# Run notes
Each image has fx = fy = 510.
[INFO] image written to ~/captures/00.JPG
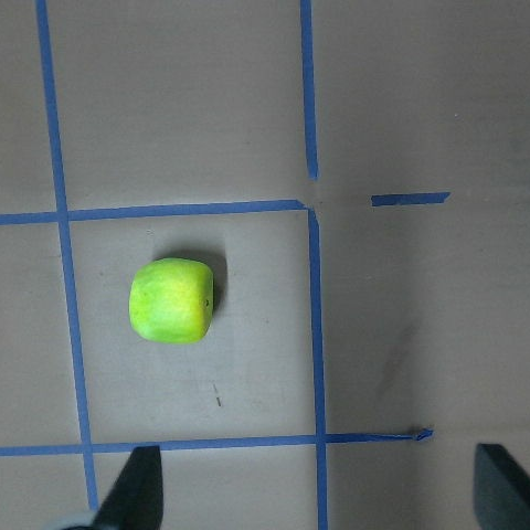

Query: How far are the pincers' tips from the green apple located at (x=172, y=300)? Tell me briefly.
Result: Estimated at 0.292 meters.
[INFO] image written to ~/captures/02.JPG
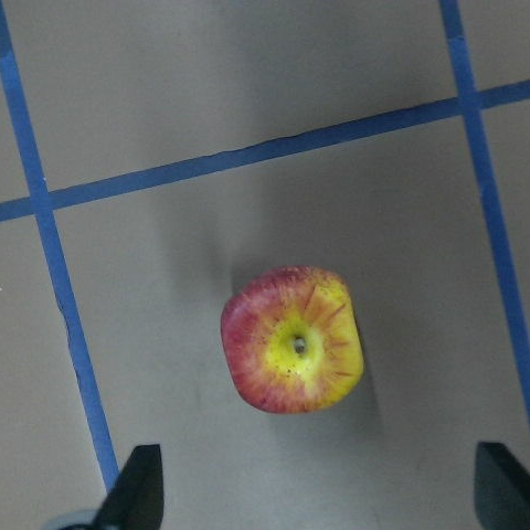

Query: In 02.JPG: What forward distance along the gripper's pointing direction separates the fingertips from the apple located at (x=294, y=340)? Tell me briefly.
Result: Approx. 0.073 meters.
